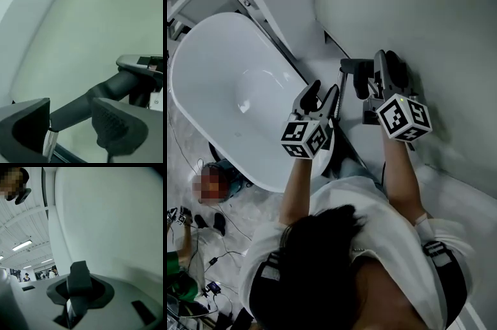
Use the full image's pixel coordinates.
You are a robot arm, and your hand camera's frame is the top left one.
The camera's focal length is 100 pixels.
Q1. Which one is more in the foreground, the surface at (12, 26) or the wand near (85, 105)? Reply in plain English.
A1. Looking at the surface at (12, 26) and the wand near (85, 105), what sits nearer the lens is the wand near (85, 105).

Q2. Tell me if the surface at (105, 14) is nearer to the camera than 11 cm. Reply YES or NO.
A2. NO

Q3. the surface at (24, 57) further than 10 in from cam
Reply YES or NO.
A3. YES

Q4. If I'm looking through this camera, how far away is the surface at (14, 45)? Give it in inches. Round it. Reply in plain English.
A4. From the lens, the surface at (14, 45) is about 13 in away.

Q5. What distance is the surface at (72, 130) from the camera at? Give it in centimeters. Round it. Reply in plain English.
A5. Looking through the camera, the surface at (72, 130) is about 30 cm away.

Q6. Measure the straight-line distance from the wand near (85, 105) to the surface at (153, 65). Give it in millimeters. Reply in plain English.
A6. Straight-line distance, the wand near (85, 105) to the surface at (153, 65): 141 mm.

